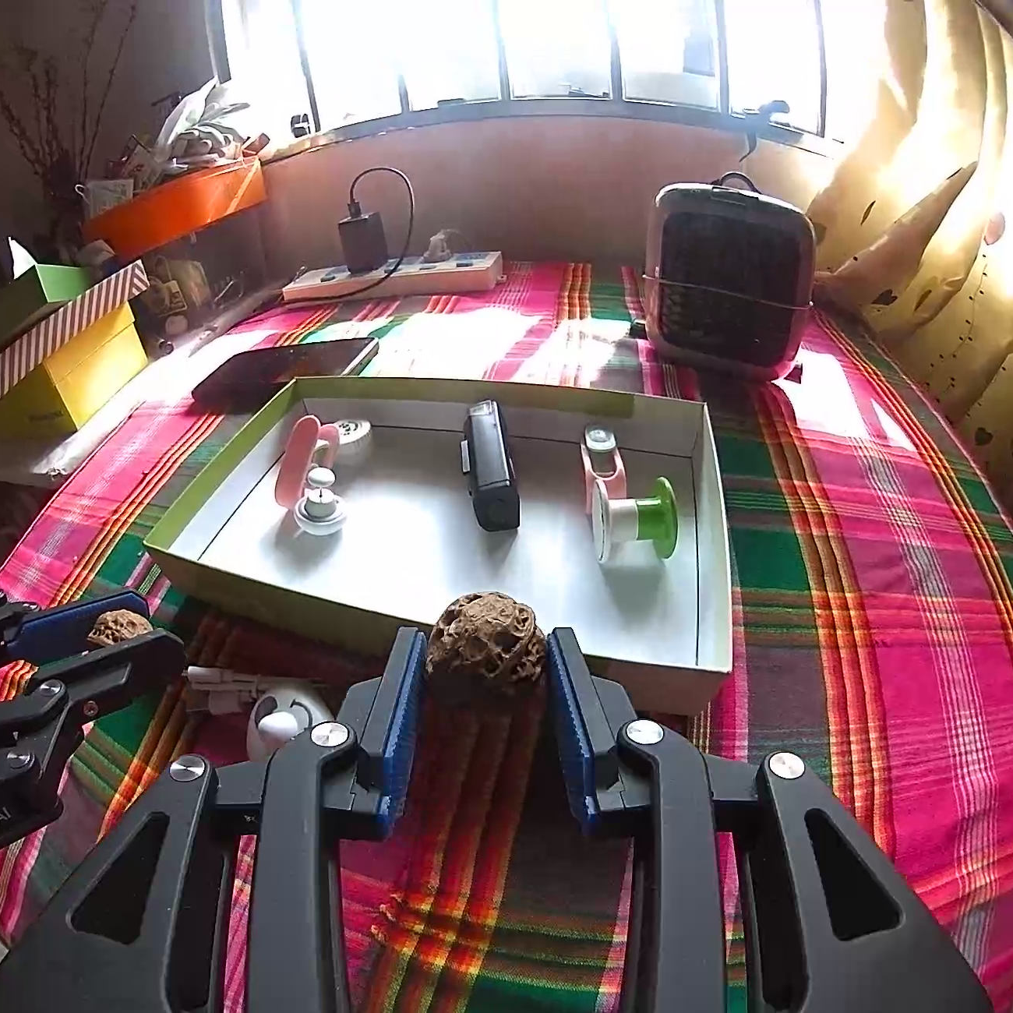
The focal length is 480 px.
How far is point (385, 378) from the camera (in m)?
0.26
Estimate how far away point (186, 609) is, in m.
0.20
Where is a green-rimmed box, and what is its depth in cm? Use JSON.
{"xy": [649, 620], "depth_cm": 17.7}
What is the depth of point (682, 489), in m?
0.23
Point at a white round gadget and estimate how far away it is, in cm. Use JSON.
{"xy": [290, 708], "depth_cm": 14.3}
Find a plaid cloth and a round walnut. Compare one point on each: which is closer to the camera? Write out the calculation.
Plaid cloth: pixel (840, 490), depth: about 21.6 cm
Round walnut: pixel (485, 648), depth: about 10.4 cm
Compare the depths: 10.4 < 21.6
Closer: round walnut
